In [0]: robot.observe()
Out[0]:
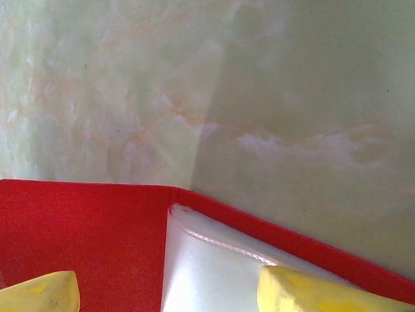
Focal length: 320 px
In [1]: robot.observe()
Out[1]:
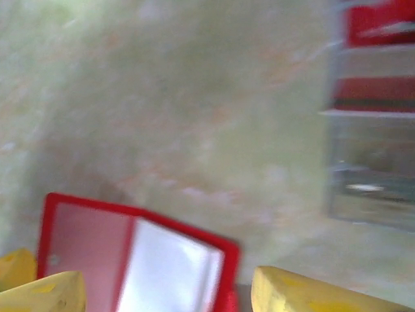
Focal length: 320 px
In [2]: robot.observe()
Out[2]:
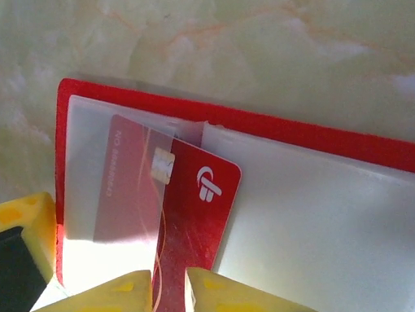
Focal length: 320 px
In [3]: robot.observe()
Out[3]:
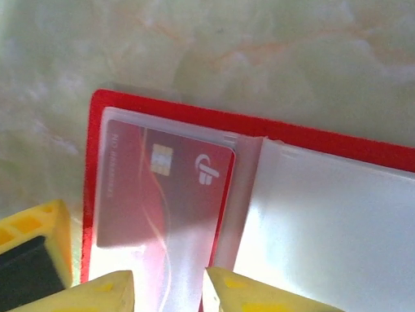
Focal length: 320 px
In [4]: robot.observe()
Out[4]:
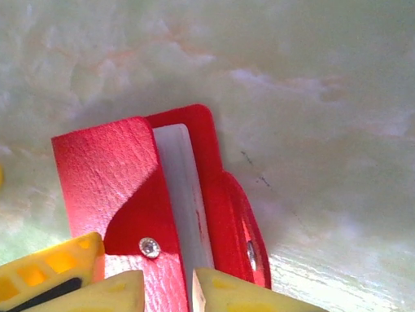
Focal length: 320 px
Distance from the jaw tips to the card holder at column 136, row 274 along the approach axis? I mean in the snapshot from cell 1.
11.5 cm from the fingertips.
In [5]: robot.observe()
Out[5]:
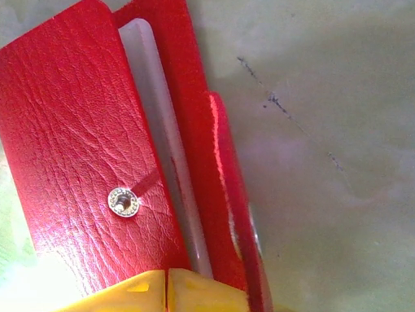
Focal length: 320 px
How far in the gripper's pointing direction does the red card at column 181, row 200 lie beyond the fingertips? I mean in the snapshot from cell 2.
2.3 cm from the fingertips.
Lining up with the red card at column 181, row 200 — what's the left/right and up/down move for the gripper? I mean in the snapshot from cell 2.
I'd say 0.4 cm to the right and 1.5 cm up.
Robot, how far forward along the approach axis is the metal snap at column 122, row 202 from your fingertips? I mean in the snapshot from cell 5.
0.8 cm in the pointing direction.
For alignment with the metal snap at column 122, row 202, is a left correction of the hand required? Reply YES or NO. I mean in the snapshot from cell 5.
YES
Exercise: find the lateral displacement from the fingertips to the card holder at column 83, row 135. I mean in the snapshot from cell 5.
For the card holder at column 83, row 135: 2.5 cm to the left.
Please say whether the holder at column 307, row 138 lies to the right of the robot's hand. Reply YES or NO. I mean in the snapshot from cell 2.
YES
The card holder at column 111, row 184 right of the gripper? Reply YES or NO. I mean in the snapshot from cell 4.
NO
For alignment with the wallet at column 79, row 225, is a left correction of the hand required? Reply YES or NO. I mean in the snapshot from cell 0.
YES
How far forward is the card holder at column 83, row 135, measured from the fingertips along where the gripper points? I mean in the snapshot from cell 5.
The card holder at column 83, row 135 is 1.7 cm ahead.
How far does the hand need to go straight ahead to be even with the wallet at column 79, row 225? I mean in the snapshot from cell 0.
It's 3.3 cm.
